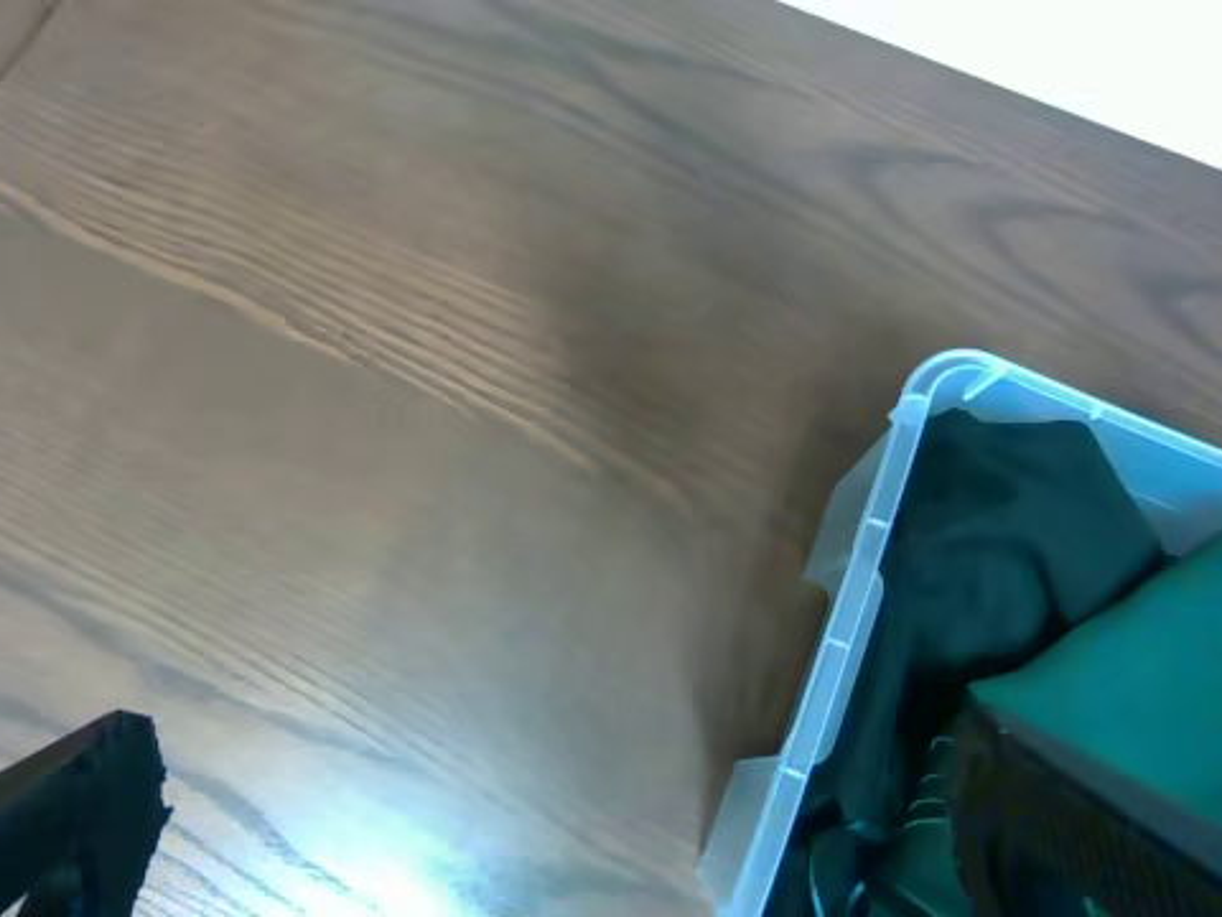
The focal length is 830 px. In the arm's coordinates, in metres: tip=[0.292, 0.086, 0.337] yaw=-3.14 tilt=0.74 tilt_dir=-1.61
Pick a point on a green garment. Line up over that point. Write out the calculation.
Green garment: at (1187, 689)
Spot straight below the gripper: (503, 714)
Error right in the image: about 0.252 m
Error up in the image: about 0.013 m
Image right, in the arm's axes = (cos(yaw), sin(yaw)) = (cos(-3.14), sin(-3.14)) = (-1.000, -0.002)
Image up, in the arm's axes = (-sin(yaw), cos(yaw)) = (0.002, -1.000)
Move = error right * image right + error up * image up = 0.252 * (-1.000, -0.002) + 0.013 * (0.002, -1.000) = (-0.252, -0.014) m
New position = tip + move = (0.292, 0.086) + (-0.252, -0.014) = (0.040, 0.072) m
Distance to move = sqrt((-0.252)^2 + (-0.014)^2) = 0.252 m
Already lined up (within 0.02 m)? 0.252 >= 0.02, so no
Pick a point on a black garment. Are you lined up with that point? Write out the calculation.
Black garment: at (1024, 543)
Spot straight below the gripper: (503, 714)
Error right in the image: about 0.215 m
Error up in the image: about 0.072 m
Image right, in the arm's axes = (cos(yaw), sin(yaw)) = (cos(-3.14), sin(-3.14)) = (-1.000, -0.002)
Image up, in the arm's axes = (-sin(yaw), cos(yaw)) = (0.002, -1.000)
Move = error right * image right + error up * image up = 0.215 * (-1.000, -0.002) + 0.072 * (0.002, -1.000) = (-0.215, -0.072) m
New position = tip + move = (0.292, 0.086) + (-0.215, -0.072) = (0.077, 0.014) m
Distance to move = sqrt((-0.215)^2 + (-0.072)^2) = 0.227 m
Lined up (within 0.02 m)? 0.227 >= 0.02, so no
